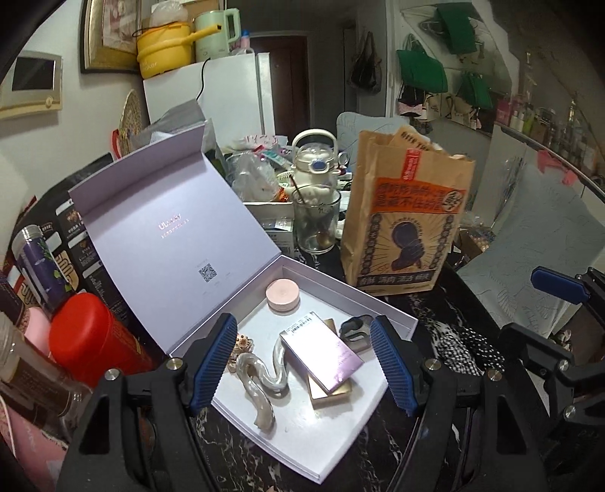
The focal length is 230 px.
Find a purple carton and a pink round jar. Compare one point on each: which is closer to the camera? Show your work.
Purple carton: at (321, 349), depth: about 23.6 cm
Pink round jar: at (283, 296), depth: about 33.7 cm
Comparison: 23.6 < 33.7
Closer: purple carton
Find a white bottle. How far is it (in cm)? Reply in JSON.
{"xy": [315, 162], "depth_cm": 42.1}
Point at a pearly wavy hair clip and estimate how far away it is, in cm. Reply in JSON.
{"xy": [261, 382], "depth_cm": 25.2}
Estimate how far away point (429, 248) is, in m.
0.298
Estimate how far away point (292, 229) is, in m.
0.383
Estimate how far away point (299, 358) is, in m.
0.232
